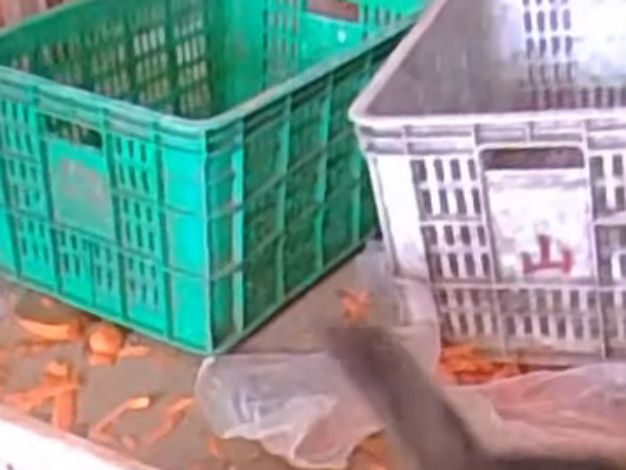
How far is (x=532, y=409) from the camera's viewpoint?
1.082 m

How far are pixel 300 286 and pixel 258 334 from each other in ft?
0.391

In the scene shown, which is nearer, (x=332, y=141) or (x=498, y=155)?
(x=498, y=155)

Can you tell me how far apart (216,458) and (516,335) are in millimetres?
319

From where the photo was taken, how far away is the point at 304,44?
1.613 m

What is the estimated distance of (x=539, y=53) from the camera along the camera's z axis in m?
1.514

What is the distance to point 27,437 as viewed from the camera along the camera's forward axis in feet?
2.285

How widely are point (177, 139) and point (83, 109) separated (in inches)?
4.34

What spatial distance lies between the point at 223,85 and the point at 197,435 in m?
0.608

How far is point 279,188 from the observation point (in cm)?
121.7

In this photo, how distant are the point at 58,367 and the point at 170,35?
510 mm

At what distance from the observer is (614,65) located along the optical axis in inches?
58.92

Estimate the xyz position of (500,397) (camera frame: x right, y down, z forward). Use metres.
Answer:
(0.174, 0.150, 1.093)

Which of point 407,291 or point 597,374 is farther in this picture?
point 407,291

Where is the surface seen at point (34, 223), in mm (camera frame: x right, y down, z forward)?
(-296, -12, 1268)

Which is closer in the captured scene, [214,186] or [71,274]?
[214,186]

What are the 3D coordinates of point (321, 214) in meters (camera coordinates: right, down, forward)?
(0.010, -0.022, 1.318)

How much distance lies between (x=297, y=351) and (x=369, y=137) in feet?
0.811

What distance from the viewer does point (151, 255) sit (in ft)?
3.911

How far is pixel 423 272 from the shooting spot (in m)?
1.157

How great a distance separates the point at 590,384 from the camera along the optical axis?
3.499ft
